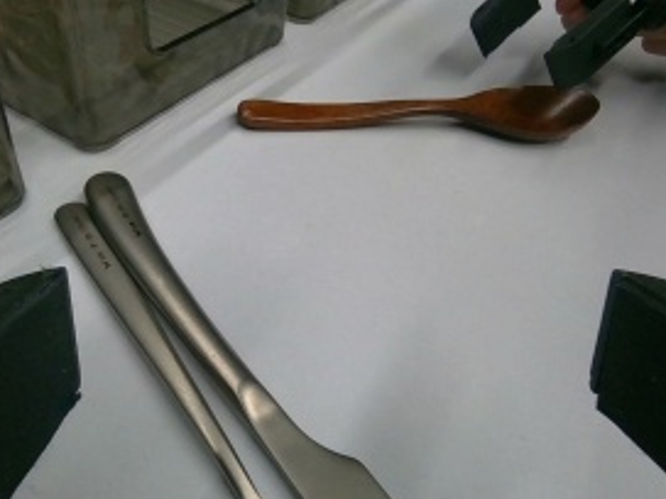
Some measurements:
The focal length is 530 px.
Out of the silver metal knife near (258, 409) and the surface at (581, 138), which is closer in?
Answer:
the silver metal knife near (258, 409)
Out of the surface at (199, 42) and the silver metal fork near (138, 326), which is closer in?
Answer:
the silver metal fork near (138, 326)
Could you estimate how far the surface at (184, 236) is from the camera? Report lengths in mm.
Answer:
190 mm
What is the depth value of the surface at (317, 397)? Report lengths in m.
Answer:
0.16 m
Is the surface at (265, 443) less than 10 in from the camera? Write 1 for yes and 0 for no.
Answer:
1
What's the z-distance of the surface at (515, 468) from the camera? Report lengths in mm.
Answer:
152 mm
